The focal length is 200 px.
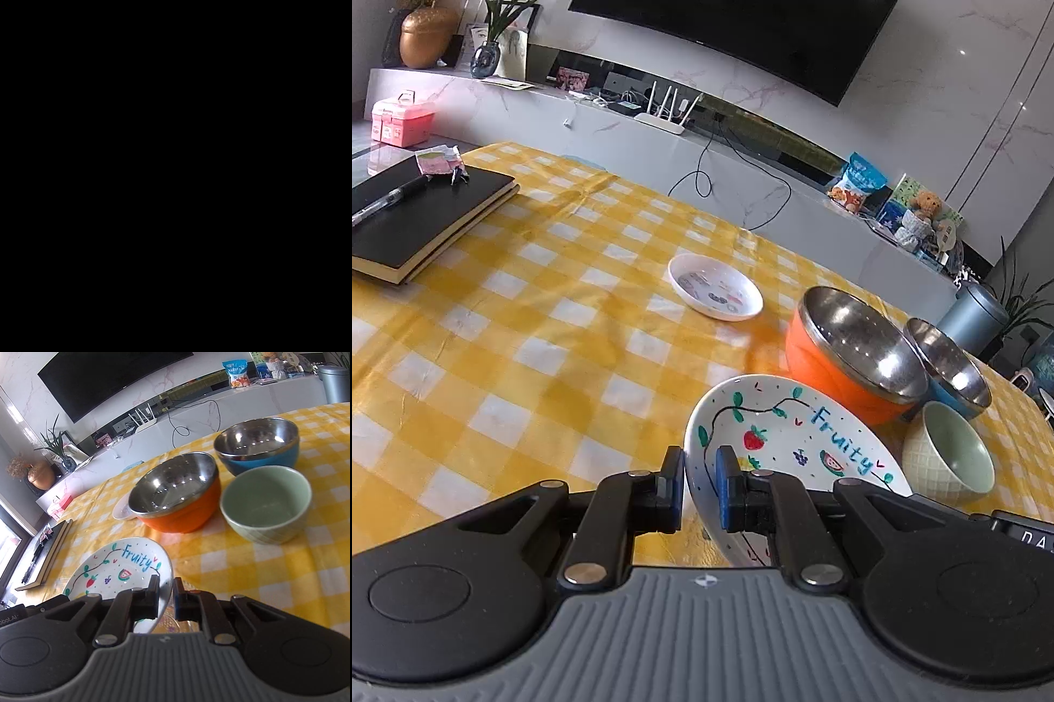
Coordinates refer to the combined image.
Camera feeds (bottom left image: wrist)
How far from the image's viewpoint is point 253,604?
7.8 centimetres

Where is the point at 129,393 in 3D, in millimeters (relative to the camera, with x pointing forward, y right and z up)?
(1394, -363, 1128)

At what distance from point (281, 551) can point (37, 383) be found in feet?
7.37

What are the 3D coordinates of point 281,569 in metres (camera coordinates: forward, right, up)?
(0.175, 0.105, -0.041)

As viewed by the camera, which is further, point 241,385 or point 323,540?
point 241,385

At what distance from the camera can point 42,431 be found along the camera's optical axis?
1.59 metres

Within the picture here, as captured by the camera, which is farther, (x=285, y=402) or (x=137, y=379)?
(x=137, y=379)

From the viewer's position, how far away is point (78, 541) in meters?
0.41

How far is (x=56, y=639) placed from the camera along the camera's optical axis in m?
0.05

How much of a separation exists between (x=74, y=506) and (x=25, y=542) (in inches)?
84.17

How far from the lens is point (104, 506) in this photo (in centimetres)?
47.3

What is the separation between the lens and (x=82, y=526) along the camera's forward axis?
0.46 metres

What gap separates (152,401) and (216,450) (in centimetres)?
155.6

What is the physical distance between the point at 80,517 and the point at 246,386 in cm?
147.2

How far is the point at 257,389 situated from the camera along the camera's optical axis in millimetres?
1092

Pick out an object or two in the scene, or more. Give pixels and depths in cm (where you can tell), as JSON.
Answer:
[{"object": "blue steel-lined bowl", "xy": [259, 446], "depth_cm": 26.6}, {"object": "clear glass dish", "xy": [169, 621]}, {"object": "orange steel-lined bowl", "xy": [177, 497]}, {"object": "green ceramic bowl", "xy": [267, 505], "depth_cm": 21.9}, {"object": "small white saucer", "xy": [122, 511], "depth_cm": 40.0}]

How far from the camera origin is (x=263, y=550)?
20.1cm

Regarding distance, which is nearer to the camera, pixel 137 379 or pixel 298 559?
pixel 298 559
